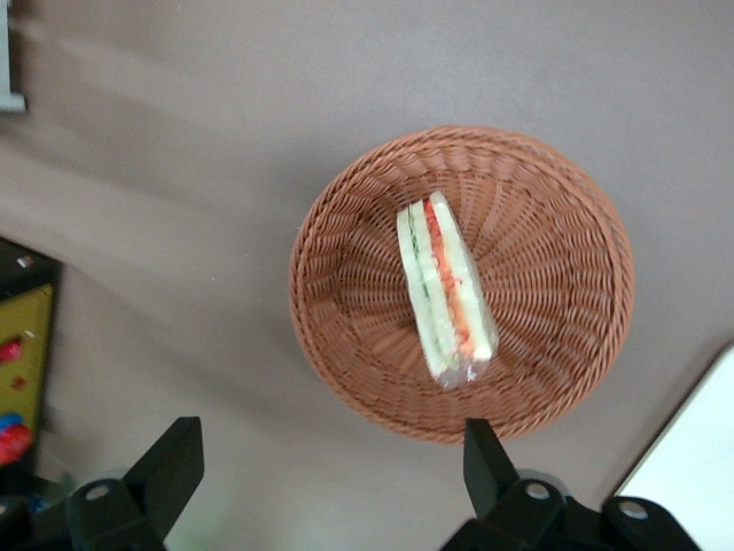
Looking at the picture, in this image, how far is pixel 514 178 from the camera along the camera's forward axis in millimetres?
379

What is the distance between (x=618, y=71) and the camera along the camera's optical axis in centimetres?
36.1

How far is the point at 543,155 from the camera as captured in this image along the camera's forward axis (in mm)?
337

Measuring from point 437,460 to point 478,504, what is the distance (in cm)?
40.5

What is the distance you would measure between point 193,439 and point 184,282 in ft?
1.217

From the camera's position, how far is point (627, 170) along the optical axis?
383mm

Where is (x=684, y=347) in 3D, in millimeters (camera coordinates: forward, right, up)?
(424, 301, -63)

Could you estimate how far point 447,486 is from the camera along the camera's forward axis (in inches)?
20.25

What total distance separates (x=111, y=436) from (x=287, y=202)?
0.392 meters

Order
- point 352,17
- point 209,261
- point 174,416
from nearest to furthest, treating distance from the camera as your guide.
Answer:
point 352,17 < point 209,261 < point 174,416

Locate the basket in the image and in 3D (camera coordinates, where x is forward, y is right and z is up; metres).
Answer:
(574, 343), at (0.405, 0.186, -0.057)

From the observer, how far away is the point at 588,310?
0.392 meters

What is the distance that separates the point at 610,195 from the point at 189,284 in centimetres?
42.4

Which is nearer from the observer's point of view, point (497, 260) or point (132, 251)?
point (497, 260)

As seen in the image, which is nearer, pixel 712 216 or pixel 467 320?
pixel 467 320

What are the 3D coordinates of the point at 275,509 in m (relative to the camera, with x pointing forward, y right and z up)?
(0.563, -0.120, -0.289)

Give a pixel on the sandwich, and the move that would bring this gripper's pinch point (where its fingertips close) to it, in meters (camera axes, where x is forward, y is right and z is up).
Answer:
[444,294], offset (0.179, 0.069, 0.042)

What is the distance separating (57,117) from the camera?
0.441 metres

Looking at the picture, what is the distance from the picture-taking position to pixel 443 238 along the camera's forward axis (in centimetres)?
35.9
